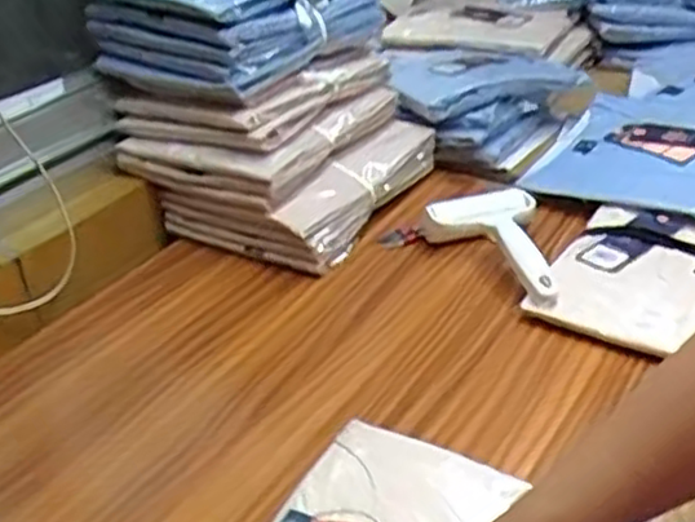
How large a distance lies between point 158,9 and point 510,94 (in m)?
0.45

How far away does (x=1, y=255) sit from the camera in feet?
2.64

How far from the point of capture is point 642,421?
45.3cm

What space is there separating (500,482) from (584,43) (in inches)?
34.92

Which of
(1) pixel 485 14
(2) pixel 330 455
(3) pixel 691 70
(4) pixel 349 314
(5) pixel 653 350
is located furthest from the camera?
(1) pixel 485 14

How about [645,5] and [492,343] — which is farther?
[645,5]

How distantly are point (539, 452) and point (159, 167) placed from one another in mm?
515

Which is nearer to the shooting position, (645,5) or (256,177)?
(256,177)

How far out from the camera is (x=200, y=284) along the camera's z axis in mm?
870

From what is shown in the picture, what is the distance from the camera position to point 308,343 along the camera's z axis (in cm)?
77.9

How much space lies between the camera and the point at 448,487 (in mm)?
602

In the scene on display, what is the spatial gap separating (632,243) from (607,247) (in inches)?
0.99

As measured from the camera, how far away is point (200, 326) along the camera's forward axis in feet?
2.66

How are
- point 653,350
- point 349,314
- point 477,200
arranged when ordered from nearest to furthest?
point 653,350 → point 349,314 → point 477,200

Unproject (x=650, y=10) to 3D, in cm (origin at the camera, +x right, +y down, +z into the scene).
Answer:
(46.3, -38.2, 127.3)

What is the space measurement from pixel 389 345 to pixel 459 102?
1.238 feet

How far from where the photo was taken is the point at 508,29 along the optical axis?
1.25 meters

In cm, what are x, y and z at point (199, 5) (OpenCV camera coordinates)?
(-14.7, -25.3, 83.1)

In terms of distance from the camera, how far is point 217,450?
0.66 meters

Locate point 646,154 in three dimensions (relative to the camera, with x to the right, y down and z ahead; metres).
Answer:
(0.342, -0.122, 0.950)

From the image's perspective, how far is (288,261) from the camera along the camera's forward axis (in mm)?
881

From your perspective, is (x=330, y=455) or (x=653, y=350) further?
(x=653, y=350)

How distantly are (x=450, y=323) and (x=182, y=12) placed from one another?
15.74 inches
